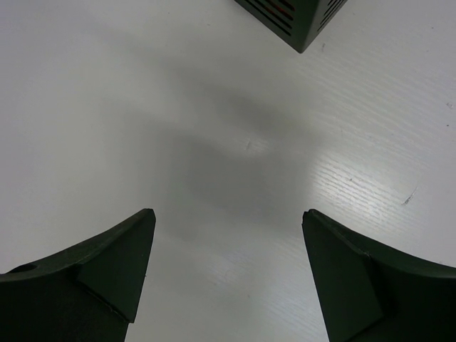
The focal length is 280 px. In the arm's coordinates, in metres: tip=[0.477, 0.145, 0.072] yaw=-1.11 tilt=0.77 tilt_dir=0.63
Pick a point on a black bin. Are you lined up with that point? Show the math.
Black bin: at (291, 18)
Going straight down, the gripper lands at: (245, 190)
Offset right in the image ≈ 0.035 m
Offset up in the image ≈ 0.112 m
Image right, in the arm's axes = (cos(yaw), sin(yaw)) = (cos(-1.11), sin(-1.11)) = (0.445, -0.896)
Image up, in the arm's axes = (-sin(yaw), cos(yaw)) = (0.896, 0.445)
Move = offset right × image right + offset up × image up = 0.035 × (0.445, -0.896) + 0.112 × (0.896, 0.445) = (0.116, 0.018) m
New position = tip + move = (0.477, 0.145) + (0.116, 0.018) = (0.593, 0.163) m
Length of the move = √(0.116² + 0.018²) = 0.117 m
Lined up (within 0.02 m)? 0.117 ≥ 0.02, so no
